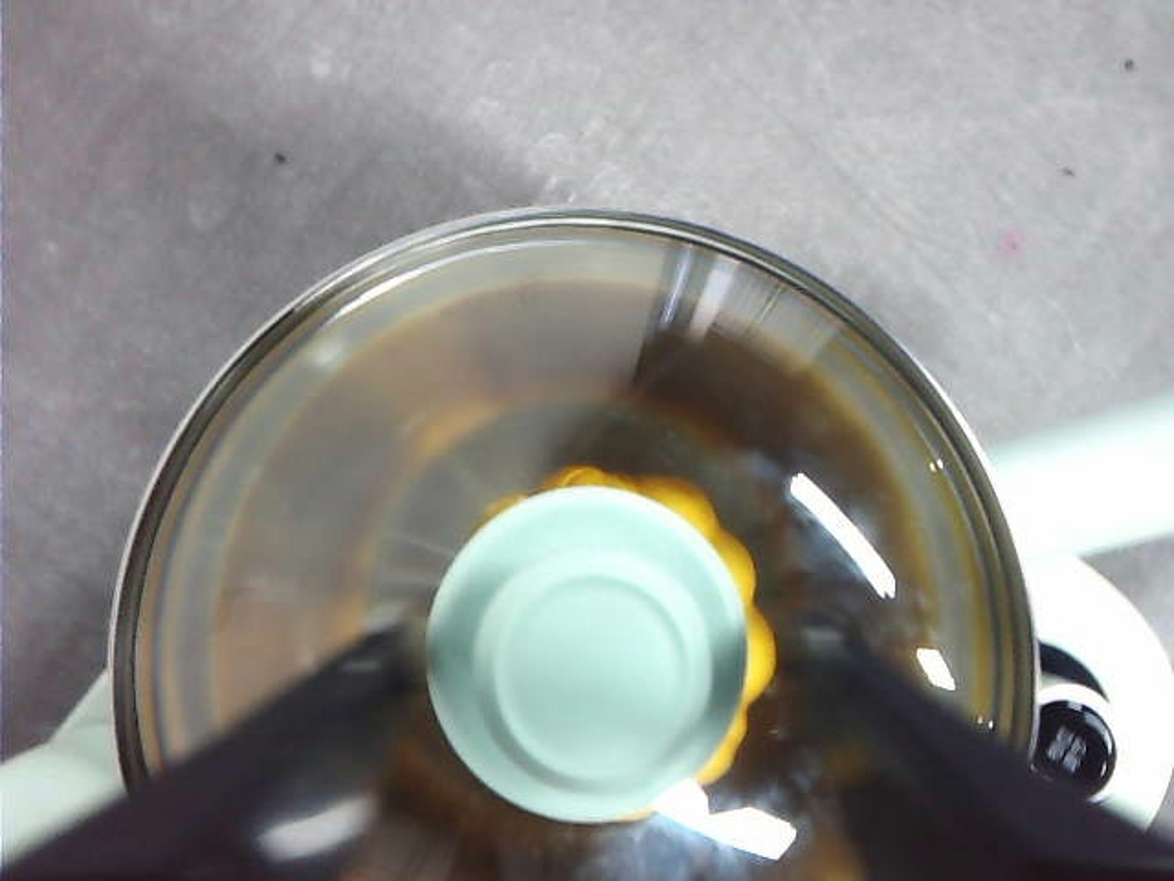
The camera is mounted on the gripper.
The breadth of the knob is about 43 mm.
